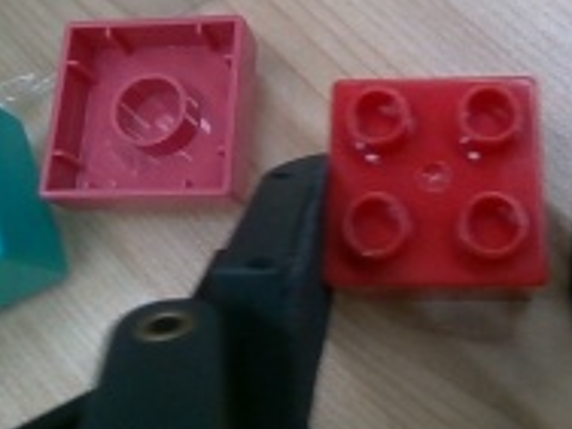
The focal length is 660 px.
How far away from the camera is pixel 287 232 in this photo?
75 mm

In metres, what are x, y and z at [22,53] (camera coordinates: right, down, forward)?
(-0.050, -0.032, 0.137)

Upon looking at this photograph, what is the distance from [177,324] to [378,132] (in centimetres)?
3.8

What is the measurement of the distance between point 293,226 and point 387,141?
0.059ft

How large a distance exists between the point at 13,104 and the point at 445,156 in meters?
0.09

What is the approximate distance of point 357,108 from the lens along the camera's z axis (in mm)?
86

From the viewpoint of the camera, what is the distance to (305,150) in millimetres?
119

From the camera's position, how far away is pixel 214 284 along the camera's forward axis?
2.77 inches

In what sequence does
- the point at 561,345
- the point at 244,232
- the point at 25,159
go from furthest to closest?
the point at 25,159, the point at 561,345, the point at 244,232

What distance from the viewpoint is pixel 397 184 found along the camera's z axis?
86 millimetres

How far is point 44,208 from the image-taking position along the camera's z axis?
4.84 inches

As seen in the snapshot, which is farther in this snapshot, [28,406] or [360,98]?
[28,406]

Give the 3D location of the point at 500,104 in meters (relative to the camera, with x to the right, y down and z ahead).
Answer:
(0.028, -0.014, 0.083)

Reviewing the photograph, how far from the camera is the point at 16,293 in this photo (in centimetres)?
11.9

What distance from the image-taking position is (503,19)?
116 mm

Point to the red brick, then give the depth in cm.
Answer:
(439, 187), 8.4 cm

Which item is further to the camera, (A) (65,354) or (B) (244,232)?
(A) (65,354)
